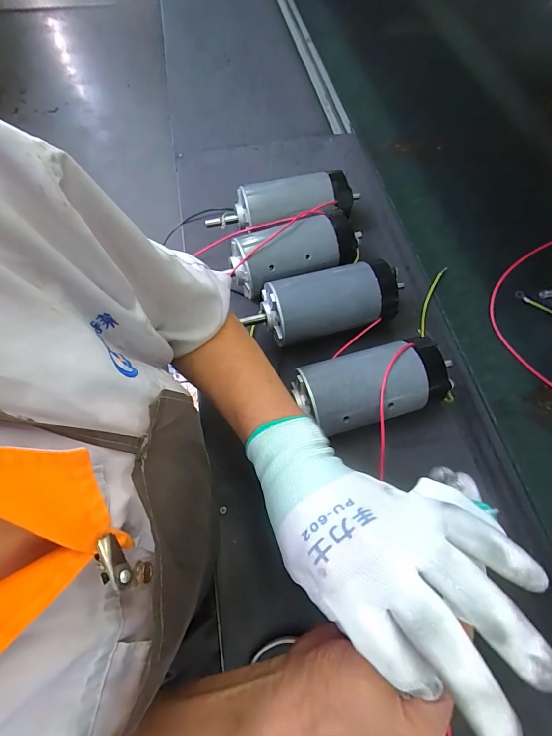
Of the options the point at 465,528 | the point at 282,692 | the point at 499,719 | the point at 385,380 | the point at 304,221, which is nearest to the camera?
the point at 499,719

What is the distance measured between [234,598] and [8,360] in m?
0.30

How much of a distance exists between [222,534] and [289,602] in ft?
0.30

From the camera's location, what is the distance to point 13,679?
0.15 metres

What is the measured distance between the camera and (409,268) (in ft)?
1.76

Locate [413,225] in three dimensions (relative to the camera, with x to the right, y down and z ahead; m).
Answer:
(0.220, -0.228, 0.580)

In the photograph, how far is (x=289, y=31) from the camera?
82.8 cm

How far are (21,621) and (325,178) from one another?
548 mm

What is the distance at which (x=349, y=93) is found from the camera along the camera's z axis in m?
0.97

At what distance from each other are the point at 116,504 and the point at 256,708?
15.8cm

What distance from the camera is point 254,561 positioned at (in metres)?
0.36

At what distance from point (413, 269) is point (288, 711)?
1.688ft

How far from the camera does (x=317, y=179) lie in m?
0.52

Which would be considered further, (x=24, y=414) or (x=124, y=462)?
(x=124, y=462)

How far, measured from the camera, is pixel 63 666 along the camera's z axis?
0.16 m

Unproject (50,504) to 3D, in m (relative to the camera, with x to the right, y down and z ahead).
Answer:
(-0.096, 0.058, 0.154)

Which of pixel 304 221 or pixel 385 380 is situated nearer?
pixel 385 380

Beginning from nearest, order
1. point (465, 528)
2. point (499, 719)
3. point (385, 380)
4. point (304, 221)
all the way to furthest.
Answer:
point (499, 719), point (465, 528), point (385, 380), point (304, 221)

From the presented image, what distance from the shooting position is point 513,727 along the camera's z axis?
15.0 cm

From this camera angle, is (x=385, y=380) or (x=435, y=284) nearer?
(x=385, y=380)

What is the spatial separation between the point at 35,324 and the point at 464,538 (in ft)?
0.78

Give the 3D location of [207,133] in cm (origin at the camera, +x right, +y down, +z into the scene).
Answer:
(-13.6, -46.9, 72.3)

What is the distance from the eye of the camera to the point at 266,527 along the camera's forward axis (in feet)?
1.24
